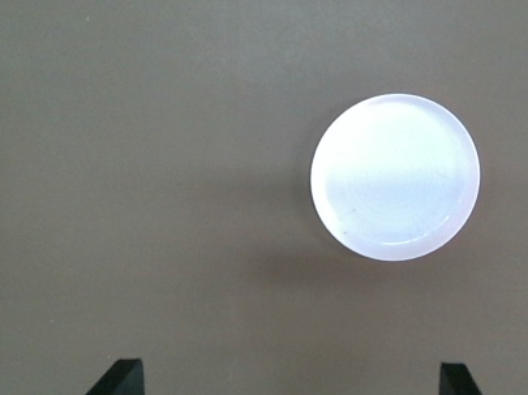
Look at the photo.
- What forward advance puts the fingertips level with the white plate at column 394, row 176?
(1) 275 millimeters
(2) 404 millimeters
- (2)
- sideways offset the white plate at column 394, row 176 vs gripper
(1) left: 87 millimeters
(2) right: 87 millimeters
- (2)
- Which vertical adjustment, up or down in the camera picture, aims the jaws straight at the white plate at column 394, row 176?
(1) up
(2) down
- (1)
